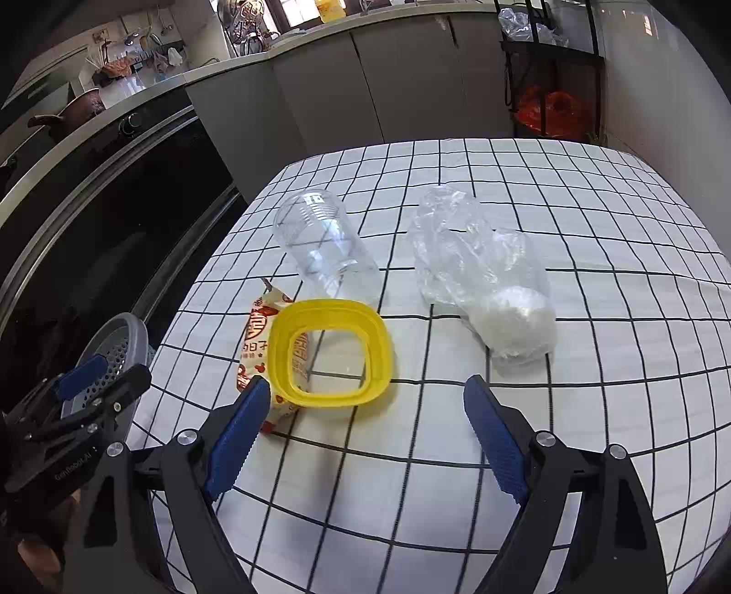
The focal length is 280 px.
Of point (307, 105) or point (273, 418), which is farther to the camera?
point (307, 105)

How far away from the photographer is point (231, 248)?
1.106 ft

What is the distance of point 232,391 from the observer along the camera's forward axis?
19.6cm

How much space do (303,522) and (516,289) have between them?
7.08 inches

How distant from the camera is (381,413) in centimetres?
15.7

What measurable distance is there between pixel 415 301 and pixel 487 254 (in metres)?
0.063

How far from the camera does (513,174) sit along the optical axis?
0.276 m

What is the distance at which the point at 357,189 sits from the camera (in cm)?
33.5

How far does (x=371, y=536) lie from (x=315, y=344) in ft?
0.445

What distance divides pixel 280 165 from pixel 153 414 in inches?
39.29

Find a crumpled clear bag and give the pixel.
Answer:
(479, 269)

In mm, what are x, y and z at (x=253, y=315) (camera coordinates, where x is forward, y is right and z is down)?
(193, -83, 2)

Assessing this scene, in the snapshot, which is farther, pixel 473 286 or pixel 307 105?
pixel 307 105

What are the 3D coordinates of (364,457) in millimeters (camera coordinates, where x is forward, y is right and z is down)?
(143, -1, 82)

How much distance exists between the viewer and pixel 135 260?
17.95 inches

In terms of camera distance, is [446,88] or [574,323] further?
[446,88]

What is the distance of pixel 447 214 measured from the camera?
0.186 m

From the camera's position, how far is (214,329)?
245 millimetres
